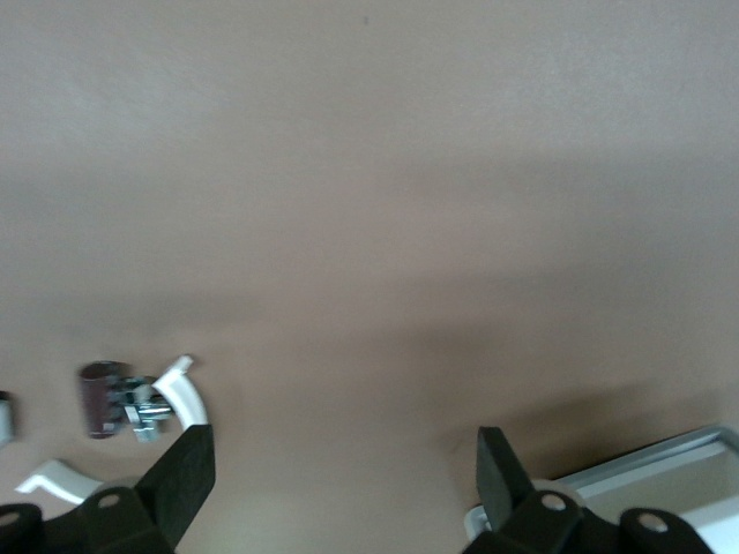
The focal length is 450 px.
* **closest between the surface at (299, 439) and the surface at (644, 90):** The surface at (644, 90).
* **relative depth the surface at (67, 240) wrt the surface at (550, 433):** -0.093 metres.
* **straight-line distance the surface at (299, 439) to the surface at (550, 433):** 0.248 metres.
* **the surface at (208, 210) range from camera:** 0.353 metres.
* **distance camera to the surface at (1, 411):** 0.387 metres.
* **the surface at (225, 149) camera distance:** 0.339 metres.
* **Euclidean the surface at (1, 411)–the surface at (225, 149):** 0.304 metres.
